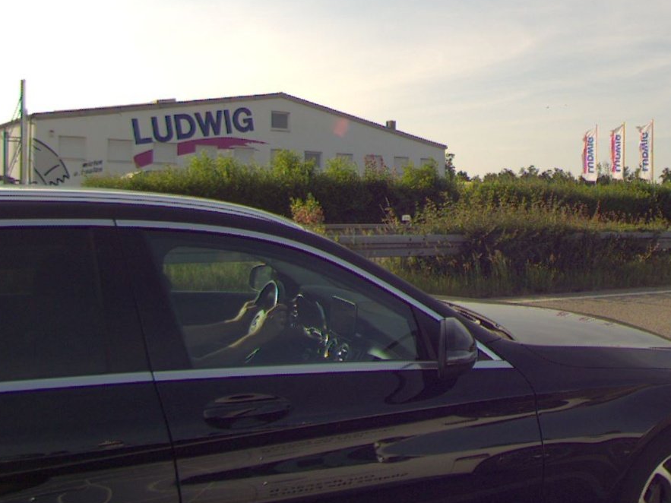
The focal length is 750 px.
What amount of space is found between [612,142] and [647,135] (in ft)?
8.67

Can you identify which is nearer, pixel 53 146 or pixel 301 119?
pixel 53 146

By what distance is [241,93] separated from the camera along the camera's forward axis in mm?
50334

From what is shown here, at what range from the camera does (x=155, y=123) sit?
47.5 meters

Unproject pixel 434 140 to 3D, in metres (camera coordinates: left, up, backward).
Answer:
(-7.93, 8.69, -59.56)

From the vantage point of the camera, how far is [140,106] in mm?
46935

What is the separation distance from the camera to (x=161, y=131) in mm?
47705

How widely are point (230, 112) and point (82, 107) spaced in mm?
9020

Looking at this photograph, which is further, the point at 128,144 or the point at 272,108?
the point at 272,108

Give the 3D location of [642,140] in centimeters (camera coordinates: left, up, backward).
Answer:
(-2104, 729, -4866)

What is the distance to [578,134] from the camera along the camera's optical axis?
5274 centimetres

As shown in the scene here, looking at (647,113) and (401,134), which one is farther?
(401,134)

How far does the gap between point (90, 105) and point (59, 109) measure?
1.61 m

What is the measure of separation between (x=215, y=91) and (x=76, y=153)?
9.23 meters

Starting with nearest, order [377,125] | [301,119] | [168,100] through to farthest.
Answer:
1. [168,100]
2. [301,119]
3. [377,125]

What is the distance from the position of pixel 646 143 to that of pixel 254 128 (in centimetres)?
2675

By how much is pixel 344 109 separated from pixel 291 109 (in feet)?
14.3

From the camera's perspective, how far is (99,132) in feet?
150

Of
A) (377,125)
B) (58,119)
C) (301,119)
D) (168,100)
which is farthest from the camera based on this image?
(377,125)

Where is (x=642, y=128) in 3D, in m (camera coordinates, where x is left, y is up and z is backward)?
(-21.07, 8.13, -48.64)

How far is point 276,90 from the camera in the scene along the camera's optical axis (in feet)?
170

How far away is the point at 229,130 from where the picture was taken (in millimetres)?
50166

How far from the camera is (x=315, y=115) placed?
53.6m
